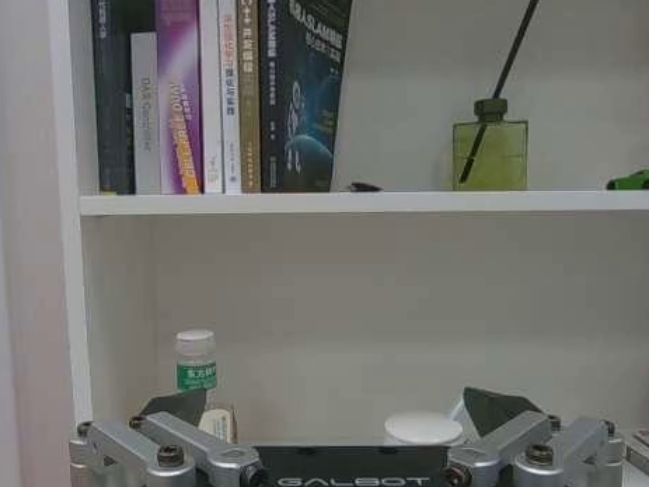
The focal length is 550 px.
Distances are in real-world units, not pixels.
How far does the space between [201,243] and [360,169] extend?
241 millimetres

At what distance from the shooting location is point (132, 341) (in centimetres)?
65.6

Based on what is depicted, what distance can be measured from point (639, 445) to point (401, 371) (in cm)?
31.7

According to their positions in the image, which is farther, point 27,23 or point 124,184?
point 27,23

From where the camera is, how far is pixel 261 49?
556mm

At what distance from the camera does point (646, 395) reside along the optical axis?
795 millimetres

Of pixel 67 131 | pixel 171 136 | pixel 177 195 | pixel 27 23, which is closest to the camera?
pixel 67 131

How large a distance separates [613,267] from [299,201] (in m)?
0.505

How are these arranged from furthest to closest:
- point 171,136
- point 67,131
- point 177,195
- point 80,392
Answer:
point 171,136, point 177,195, point 67,131, point 80,392

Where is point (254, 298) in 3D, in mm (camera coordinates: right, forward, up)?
(-98, 767, -77)

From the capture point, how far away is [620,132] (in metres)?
0.770

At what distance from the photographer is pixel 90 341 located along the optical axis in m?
0.528

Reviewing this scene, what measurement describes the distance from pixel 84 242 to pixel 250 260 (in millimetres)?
270

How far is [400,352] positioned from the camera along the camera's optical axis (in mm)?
779

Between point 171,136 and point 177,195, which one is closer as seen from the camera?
point 177,195

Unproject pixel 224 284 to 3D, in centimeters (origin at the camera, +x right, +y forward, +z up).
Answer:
(-13.9, 76.4, -5.7)

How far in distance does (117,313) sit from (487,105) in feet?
1.660

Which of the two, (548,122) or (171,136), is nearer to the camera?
(171,136)

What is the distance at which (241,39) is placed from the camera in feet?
1.826

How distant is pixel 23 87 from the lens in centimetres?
74.5

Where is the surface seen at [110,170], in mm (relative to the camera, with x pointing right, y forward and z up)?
(-223, 570, 75)

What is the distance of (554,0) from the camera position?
751mm

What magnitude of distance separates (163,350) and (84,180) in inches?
12.02
